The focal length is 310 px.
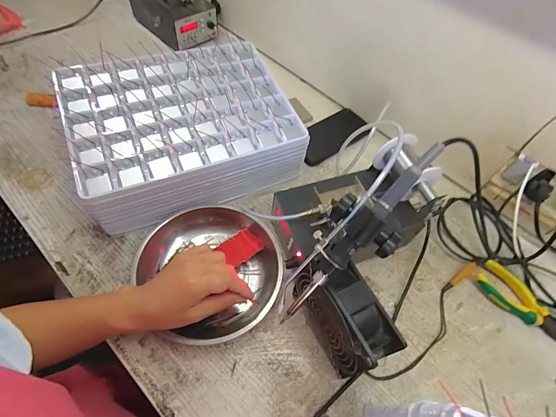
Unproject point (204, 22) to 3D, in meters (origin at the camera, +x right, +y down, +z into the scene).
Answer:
(-0.162, -0.406, 0.684)

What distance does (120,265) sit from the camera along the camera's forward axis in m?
0.424

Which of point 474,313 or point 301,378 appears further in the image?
point 474,313

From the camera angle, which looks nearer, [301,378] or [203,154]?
[301,378]

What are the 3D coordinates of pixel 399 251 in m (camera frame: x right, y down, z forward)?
(0.185, 0.066, 0.475)

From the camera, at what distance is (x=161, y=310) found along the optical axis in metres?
0.323

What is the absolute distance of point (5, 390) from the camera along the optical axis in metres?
0.251

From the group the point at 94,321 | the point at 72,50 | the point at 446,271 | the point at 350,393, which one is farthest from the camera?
the point at 72,50

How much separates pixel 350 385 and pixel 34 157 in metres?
0.571

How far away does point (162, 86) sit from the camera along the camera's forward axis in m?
0.470

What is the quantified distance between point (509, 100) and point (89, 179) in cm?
57.8

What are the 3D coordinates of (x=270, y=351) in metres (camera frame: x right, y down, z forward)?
(-0.009, 0.176, 0.385)

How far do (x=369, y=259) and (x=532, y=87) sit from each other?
1.035ft

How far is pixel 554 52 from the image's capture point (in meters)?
0.381

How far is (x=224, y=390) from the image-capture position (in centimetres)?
35.8

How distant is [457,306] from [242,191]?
1.152ft

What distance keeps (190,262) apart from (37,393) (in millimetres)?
169

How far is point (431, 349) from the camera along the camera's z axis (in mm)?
401

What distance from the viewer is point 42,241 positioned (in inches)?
16.94

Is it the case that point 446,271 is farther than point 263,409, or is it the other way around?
point 446,271

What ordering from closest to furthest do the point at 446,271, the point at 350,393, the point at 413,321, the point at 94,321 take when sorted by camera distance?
the point at 94,321 → the point at 350,393 → the point at 413,321 → the point at 446,271

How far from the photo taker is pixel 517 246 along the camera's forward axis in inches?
18.30

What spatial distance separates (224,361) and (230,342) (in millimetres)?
22
